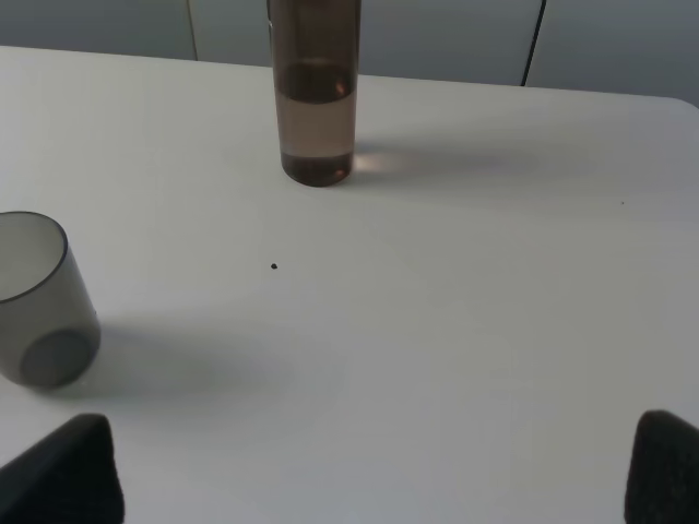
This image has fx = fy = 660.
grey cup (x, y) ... (38, 300)
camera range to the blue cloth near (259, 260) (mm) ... blue cloth not visible
